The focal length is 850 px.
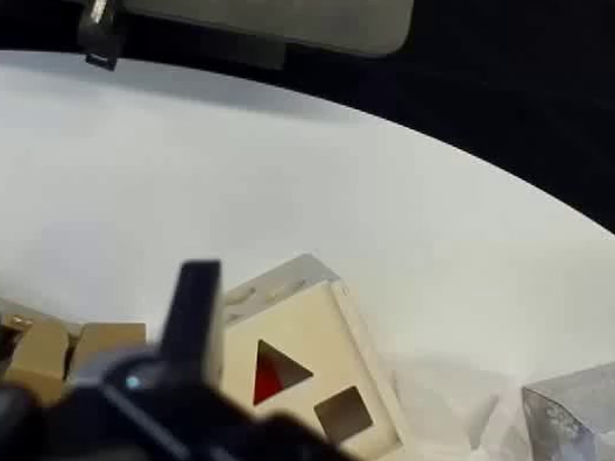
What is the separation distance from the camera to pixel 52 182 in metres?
0.70

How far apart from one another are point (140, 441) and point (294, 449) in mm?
23

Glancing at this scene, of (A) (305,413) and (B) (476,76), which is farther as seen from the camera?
(B) (476,76)

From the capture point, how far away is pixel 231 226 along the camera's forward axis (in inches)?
28.77

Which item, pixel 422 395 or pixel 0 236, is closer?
pixel 0 236

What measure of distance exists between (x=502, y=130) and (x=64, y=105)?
105.0 centimetres

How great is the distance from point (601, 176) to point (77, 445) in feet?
5.34

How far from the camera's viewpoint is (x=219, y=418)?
104 mm

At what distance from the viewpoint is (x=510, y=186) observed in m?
0.77

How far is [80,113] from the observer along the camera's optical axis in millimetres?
697

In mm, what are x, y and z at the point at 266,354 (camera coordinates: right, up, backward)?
(-30, -89, -621)

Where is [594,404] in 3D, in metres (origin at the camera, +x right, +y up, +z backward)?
(0.240, -0.146, -0.728)

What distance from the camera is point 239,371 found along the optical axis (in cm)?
61.7

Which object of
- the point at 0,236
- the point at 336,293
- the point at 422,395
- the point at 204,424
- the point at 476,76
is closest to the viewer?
the point at 204,424

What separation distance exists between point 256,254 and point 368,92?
0.85 m

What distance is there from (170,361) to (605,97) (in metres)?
1.62

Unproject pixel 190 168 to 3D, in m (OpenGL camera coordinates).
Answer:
(-0.099, 0.053, -0.719)

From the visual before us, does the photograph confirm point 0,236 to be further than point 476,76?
No

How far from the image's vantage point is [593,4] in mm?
1583

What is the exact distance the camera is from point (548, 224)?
0.78m

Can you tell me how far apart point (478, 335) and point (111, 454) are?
0.70 meters

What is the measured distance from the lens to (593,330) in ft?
2.64

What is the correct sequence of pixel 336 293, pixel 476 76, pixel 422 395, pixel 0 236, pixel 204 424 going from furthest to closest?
pixel 476 76
pixel 422 395
pixel 0 236
pixel 336 293
pixel 204 424
